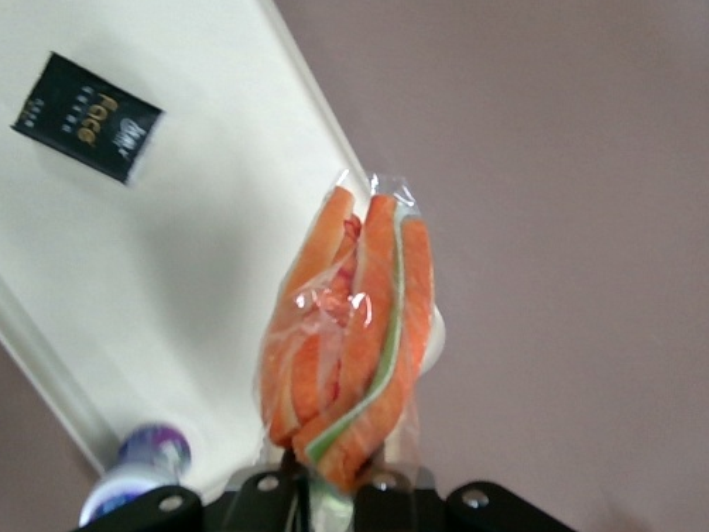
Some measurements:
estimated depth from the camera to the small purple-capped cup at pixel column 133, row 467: 344 millimeters.
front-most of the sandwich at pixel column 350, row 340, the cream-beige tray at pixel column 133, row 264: The sandwich.
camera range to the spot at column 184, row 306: 397 millimeters.
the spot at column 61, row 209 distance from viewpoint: 373 millimeters.
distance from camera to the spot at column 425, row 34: 399 millimeters.
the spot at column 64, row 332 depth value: 385 millimeters.
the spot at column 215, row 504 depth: 107 millimeters.
